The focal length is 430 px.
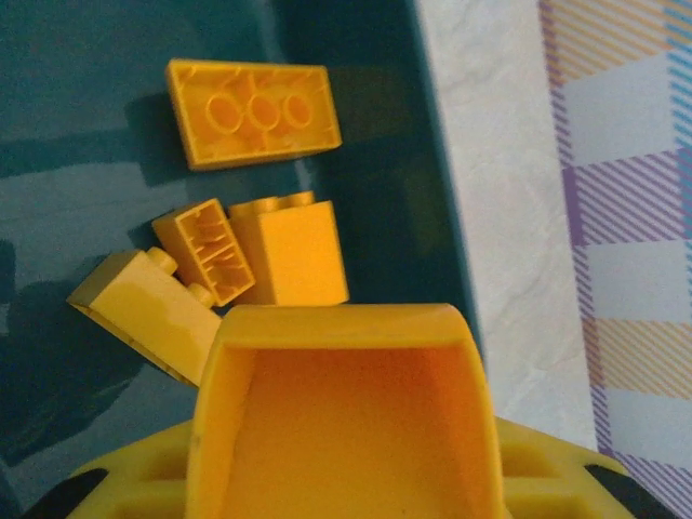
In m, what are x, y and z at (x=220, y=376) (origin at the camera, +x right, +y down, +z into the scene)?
(-0.017, 0.016, 0.059)

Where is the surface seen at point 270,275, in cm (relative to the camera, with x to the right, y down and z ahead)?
(-2.3, 0.5, 13.9)

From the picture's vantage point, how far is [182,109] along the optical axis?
0.422ft

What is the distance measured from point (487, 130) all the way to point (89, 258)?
26.9 cm

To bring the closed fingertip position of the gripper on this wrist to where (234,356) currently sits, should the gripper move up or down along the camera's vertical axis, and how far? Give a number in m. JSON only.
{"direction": "up", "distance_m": 0.021}

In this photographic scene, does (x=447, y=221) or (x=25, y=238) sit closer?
(x=25, y=238)

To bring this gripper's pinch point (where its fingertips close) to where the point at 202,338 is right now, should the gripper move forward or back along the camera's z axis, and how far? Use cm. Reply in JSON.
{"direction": "forward", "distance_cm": 3.0}

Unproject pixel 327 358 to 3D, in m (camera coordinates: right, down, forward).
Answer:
(-0.002, 0.018, 0.078)

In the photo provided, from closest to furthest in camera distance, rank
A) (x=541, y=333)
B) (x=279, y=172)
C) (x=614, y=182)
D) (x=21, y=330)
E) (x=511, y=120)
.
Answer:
(x=21, y=330)
(x=279, y=172)
(x=511, y=120)
(x=541, y=333)
(x=614, y=182)

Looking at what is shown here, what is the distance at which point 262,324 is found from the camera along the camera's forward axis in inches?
2.49

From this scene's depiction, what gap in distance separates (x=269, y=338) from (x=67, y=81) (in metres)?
0.121

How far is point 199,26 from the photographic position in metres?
0.157

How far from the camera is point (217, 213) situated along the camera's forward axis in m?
0.134

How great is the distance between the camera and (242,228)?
0.460ft

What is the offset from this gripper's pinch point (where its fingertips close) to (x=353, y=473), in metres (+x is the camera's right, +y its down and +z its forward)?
(0.001, -0.004, -0.031)

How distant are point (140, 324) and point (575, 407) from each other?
424 millimetres

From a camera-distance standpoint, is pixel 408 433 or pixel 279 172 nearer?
pixel 408 433

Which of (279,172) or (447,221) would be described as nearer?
(447,221)

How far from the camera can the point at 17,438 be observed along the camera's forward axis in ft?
0.388

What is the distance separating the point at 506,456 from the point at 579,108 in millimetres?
471

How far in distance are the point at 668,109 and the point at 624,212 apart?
0.336 feet

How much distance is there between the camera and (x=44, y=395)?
123mm

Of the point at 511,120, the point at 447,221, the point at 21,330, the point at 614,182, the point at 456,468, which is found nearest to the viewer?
the point at 456,468

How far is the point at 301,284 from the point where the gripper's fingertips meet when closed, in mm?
62

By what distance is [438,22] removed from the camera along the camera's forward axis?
0.267 m

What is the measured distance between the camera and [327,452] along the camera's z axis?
0.063 meters

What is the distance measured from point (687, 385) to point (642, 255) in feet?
0.482
